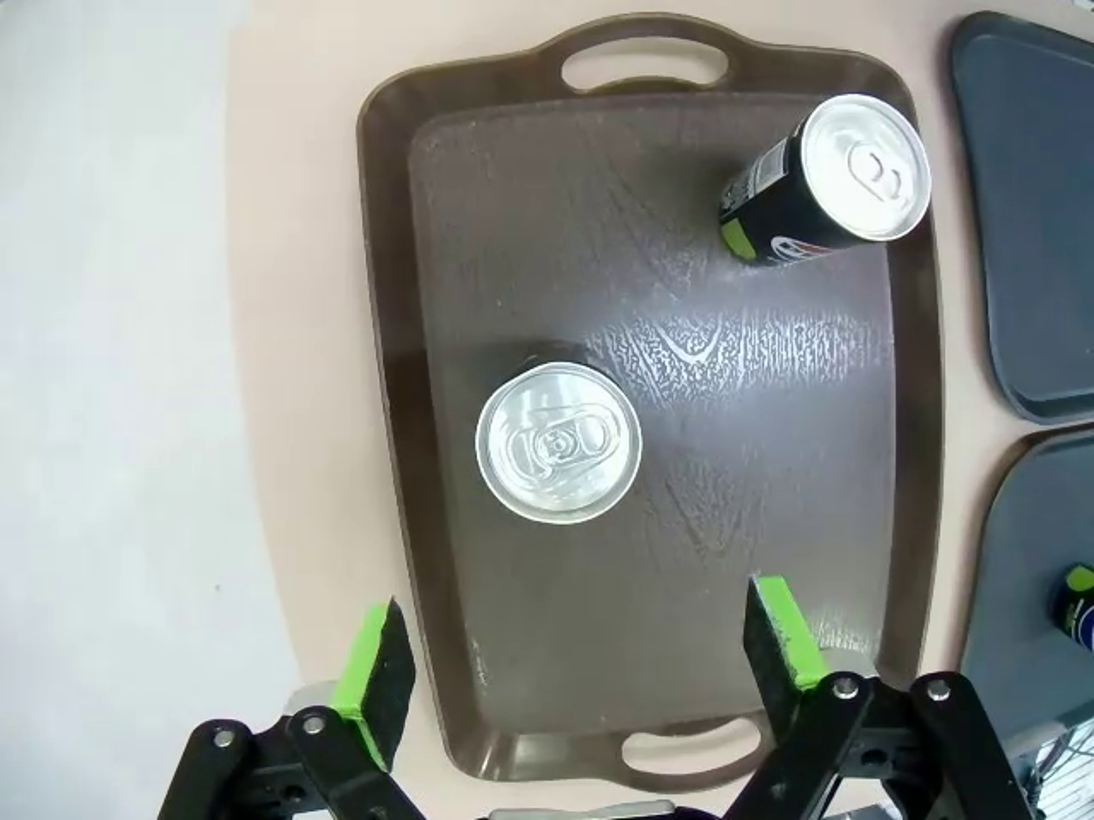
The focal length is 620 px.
Operator: Please determine how far apart the brown tray at (686, 426) and the Pepsi can at (829, 181) are. Measure in mm. Roughly is fine.
Robot: About 157 mm
Operator: To grasp the grey-patterned can at (559, 439), what opening width is needed in mm? Roughly is fine.
Robot: About 52 mm
Operator: The Pepsi can at (829, 181) or the brown tray, which one's closer?
Robot: The Pepsi can
Operator: What depth would a depth sensor at the camera report for the grey-patterned can at (559, 439) in mm? Roughly is fine.
Robot: About 193 mm
